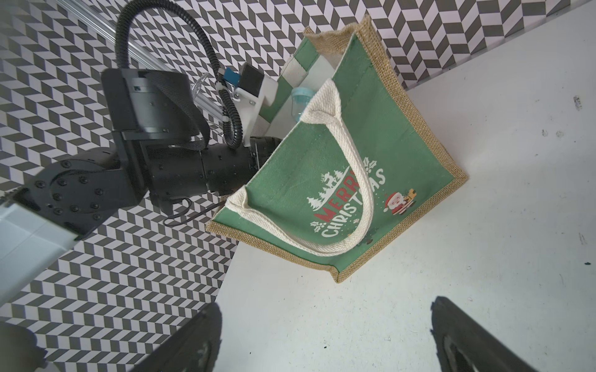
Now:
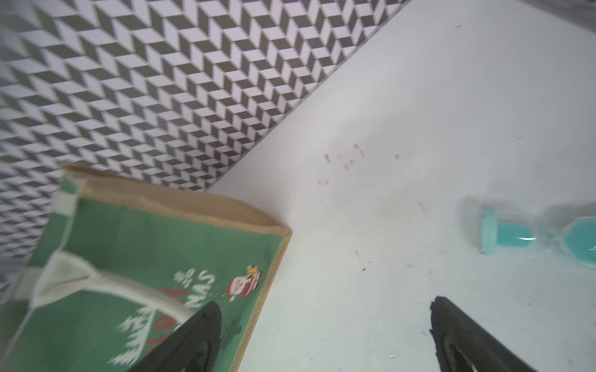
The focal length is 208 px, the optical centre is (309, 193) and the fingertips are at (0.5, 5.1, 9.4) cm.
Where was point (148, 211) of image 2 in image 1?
[380, 80]
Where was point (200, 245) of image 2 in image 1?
[392, 141]
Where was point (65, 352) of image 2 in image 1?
[294, 170]
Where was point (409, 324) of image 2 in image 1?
out of view
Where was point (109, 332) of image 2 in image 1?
[316, 175]
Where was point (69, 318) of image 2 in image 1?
[306, 145]
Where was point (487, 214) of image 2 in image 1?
out of view
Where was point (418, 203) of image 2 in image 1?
out of view
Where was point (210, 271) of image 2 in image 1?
[384, 172]
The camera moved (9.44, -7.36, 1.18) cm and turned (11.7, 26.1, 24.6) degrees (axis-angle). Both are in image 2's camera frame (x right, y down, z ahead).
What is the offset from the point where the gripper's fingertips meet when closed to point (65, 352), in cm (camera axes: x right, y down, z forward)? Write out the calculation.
In image 1: (294, 170)
Lens distortion: small
Without the rotation = (294, 170) rotated by (-11.7, -26.1, -24.6) degrees = (190, 244)
Shift in x = 190 - 65 = 125 px
Pixels from centre = 190 - 309 = -119 px
Depth = (focal length × move right - pixels from centre × move ahead) / shift = (208 × 9.44 - (-119) × 1.18) / 125 = (1963.52 - (-140.42)) / 125 = 2103.94 / 125 = 16.8 cm
Right of the camera ≈ -19.8 cm
Down from the camera ≈ 11.9 cm
From the fingertips = (right, down, depth) - fingertips = (-19.8, 11.9, 16.8) - (0.5, 5.1, 9.4) = (-20.3, 6.8, 7.4) cm
If I closed now, would that point be between the fingertips? no
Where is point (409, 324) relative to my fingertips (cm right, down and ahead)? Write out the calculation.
In image 1: out of view, so can't triangulate
Estimated depth ≈ 22.0 cm
Right of the camera ≈ 10.5 cm
Down from the camera ≈ 13.0 cm
From the fingertips = (right, down, depth) - fingertips = (10.5, 13.0, 22.0) - (0.5, 5.1, 9.4) = (10.0, 7.9, 12.6) cm
If I closed now, would that point be between the fingertips? no
